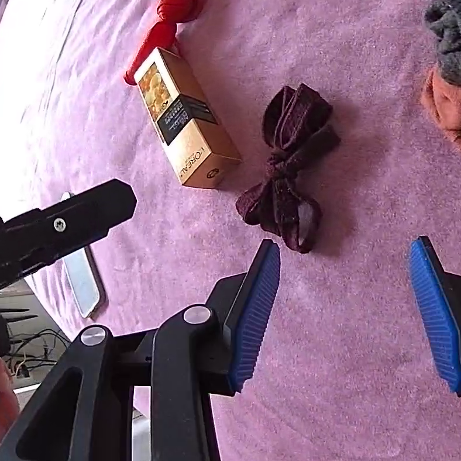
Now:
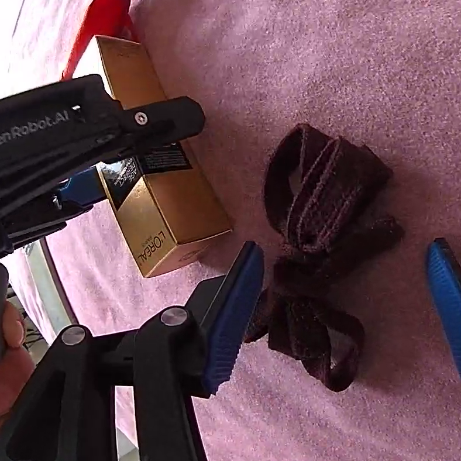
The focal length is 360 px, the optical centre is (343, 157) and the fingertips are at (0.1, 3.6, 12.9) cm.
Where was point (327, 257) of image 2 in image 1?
[297, 149]
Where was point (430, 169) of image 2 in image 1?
[353, 105]
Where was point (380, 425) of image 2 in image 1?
[336, 293]
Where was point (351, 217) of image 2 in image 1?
[309, 126]
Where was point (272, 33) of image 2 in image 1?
[270, 44]
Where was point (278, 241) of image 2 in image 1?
[270, 150]
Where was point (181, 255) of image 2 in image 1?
[208, 170]
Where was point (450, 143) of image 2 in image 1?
[362, 89]
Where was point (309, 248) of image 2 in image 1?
[286, 145]
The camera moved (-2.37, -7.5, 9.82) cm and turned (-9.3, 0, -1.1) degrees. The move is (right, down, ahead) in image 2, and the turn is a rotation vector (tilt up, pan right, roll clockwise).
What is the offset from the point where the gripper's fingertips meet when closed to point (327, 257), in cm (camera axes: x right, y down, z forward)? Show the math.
Match in image 1: (297, 149)
Lens distortion: small
Without the rotation = (297, 149) rotated by (9.3, 0, 1.1) degrees = (297, 89)
Parallax in y = 89 - 257 = -168 px
Pixels from centre = 89 - 157 = -68 px
Depth = (focal length * move down - pixels from centre * move ahead) / parallax = (360 * (-7.5) - (-68) * 9.82) / (-168) = (-2700 - (-667.76)) / (-168) = -2032.24 / (-168) = 12.1 cm
Right of the camera ~ -0.6 cm
Down from the camera ~ 3.5 cm
Offset = (right, down, depth) - fingertips = (-0.6, 3.5, 12.1) - (0.1, 3.6, 12.9) = (-0.7, -0.1, -0.8) cm
Between the fingers? yes
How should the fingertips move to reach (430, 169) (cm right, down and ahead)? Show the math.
Match in image 1: (353, 105)
Lens distortion: small
Without the rotation = (353, 105) rotated by (9.3, 0, 1.1) degrees = (355, 44)
Parallax in y = 44 - 169 = -125 px
Pixels from centre = 44 - 157 = -113 px
Depth = (focal length * move down - pixels from centre * move ahead) / parallax = (360 * (-7.5) - (-113) * 9.82) / (-125) = (-2700 - (-1109.66)) / (-125) = -1590.34 / (-125) = 12.7 cm
Right of the camera = (x - centre x) * depth / focal length = (430 - 343) * 12.7 / 360 = 3.1 cm
Down from the camera = (y - centre y) * depth / focal length = (169 - 157) * 12.7 / 360 = 0.4 cm
Offset = (right, down, depth) - fingertips = (3.1, 0.4, 12.7) - (0.1, 3.6, 12.9) = (3.0, -3.2, -0.2) cm
Between the fingers? no
